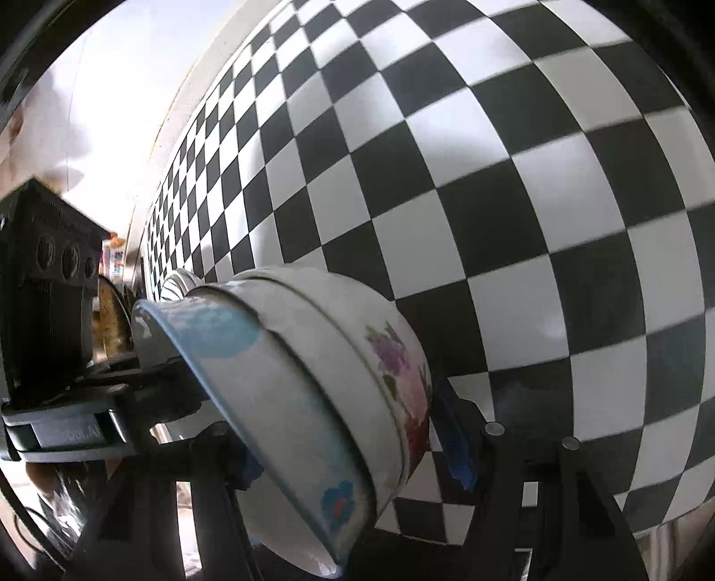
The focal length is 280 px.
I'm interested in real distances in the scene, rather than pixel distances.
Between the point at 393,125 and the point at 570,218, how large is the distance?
101mm

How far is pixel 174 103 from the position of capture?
1.006ft

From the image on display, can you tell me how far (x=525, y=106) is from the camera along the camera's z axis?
0.084 meters

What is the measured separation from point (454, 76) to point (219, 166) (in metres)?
0.264

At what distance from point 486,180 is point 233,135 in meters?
0.262

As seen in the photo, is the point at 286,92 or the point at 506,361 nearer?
the point at 506,361

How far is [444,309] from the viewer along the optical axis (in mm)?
127

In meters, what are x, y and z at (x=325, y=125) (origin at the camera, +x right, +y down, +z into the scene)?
(-0.022, -0.116, 0.157)

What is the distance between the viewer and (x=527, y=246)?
99 millimetres

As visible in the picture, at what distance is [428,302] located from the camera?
0.132 meters

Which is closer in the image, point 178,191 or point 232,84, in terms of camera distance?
point 232,84

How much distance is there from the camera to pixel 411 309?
0.453 feet

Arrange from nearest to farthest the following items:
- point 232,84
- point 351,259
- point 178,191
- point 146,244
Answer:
point 351,259 → point 232,84 → point 178,191 → point 146,244

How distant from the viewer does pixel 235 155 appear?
23.3 centimetres

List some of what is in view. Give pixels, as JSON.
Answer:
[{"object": "floral bowl", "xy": [393, 370]}]

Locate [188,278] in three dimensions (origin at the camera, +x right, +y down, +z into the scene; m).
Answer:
(-0.196, -0.025, 0.275)

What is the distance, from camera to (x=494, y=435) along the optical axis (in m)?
0.077

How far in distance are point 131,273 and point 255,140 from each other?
986 mm
